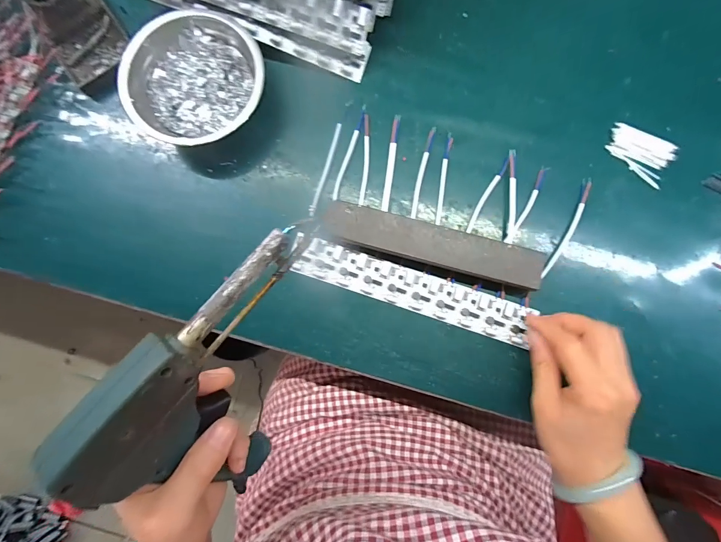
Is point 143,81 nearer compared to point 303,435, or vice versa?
point 143,81

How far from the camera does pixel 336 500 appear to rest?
1.114 ft

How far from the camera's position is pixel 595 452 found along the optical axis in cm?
24.4

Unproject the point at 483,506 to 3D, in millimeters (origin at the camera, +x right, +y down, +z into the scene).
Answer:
(124, 237, 342)

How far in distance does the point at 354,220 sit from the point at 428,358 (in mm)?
147

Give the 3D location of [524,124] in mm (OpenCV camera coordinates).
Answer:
(165, -147, 344)

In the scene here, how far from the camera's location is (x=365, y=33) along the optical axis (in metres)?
0.333

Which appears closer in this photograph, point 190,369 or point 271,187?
point 190,369

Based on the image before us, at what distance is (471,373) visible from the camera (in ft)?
1.057

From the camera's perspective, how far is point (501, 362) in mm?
319

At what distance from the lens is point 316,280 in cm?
33.4

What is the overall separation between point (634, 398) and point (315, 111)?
36.7 cm

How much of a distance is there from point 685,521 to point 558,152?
0.553 meters

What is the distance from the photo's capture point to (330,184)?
34.5cm

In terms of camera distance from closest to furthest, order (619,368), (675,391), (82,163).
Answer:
1. (619,368)
2. (675,391)
3. (82,163)

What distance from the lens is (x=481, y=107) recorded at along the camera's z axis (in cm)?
35.2

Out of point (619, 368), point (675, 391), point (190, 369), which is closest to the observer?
point (190, 369)

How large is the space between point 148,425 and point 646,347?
1.326ft

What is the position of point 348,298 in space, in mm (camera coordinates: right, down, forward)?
(-11, 26, 332)

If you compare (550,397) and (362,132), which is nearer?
(550,397)

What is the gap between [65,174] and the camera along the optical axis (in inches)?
14.06

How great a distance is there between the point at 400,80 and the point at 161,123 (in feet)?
0.779

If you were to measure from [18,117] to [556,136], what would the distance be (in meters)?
0.548
